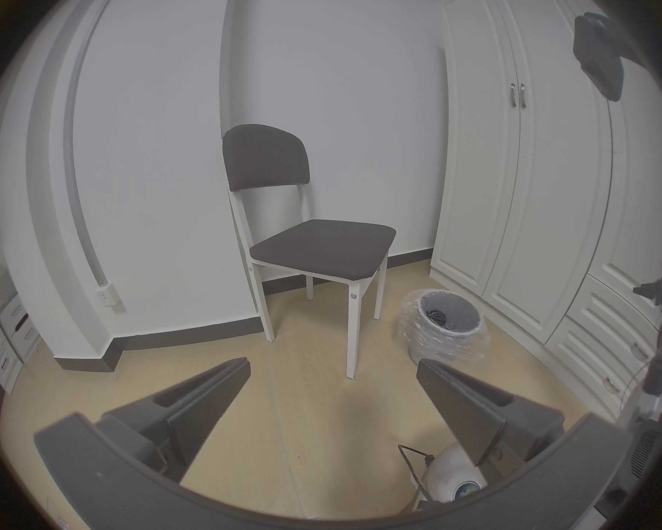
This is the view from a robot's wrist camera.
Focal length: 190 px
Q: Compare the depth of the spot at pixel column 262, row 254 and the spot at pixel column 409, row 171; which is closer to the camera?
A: the spot at pixel column 262, row 254
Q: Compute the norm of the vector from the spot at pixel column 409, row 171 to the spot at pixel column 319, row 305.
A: about 94.0 cm
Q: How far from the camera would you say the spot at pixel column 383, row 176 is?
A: about 96.9 cm
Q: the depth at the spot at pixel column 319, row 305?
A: about 96.1 cm
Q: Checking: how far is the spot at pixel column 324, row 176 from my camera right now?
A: about 87.3 cm
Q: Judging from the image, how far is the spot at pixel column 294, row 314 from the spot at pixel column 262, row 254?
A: about 47.9 cm
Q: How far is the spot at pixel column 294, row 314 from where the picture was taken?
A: about 89.7 cm
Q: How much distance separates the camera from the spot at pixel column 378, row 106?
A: about 77.4 cm
